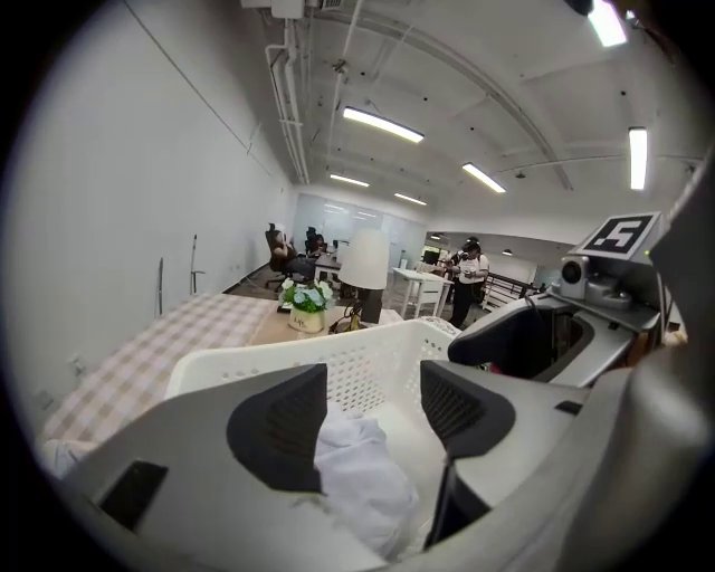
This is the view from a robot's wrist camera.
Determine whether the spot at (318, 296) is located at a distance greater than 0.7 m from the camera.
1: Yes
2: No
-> 2
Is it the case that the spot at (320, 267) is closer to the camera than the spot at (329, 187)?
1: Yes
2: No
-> 1
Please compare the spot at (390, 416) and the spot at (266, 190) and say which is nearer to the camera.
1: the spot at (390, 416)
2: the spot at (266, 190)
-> 1
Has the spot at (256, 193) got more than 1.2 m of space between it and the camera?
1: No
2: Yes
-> 2
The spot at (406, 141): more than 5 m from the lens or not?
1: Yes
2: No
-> 2
